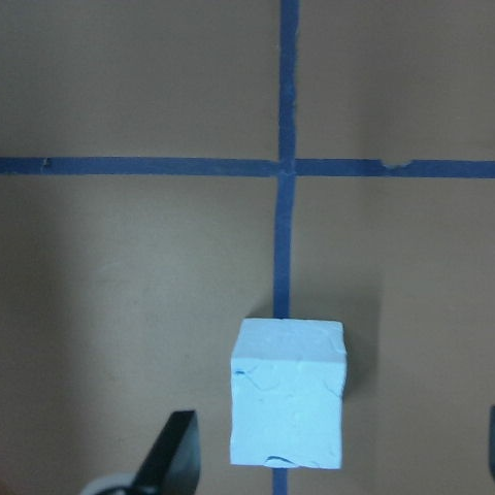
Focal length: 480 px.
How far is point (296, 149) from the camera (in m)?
0.27
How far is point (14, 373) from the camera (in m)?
0.31
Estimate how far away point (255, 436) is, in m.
0.25
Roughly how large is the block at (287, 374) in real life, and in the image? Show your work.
Physical size ≈ 8.2 cm
Endpoints: (286, 467), (289, 319)
Apparent size = √((289 − 286)² + (467 − 319)²) = 148 px
